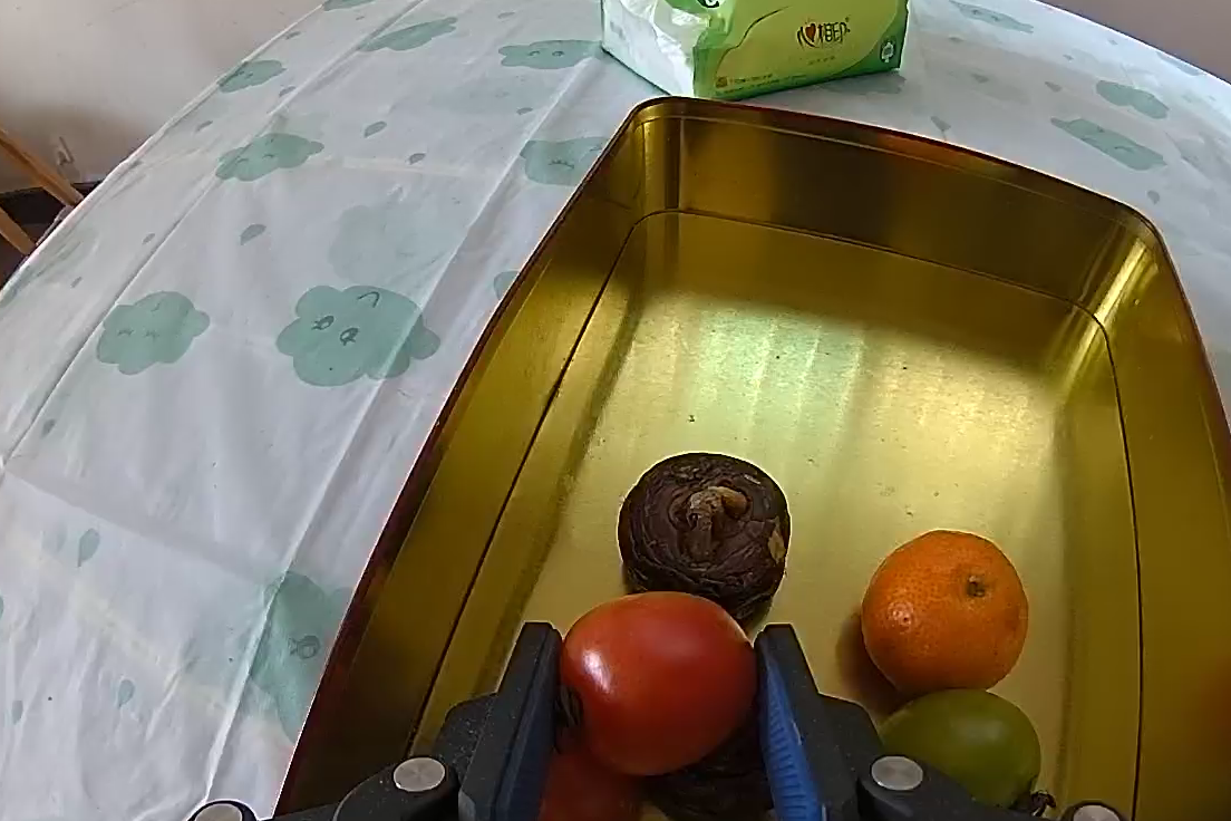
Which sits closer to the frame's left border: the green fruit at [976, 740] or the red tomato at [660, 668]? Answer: the red tomato
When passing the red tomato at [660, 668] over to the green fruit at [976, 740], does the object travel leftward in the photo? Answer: no
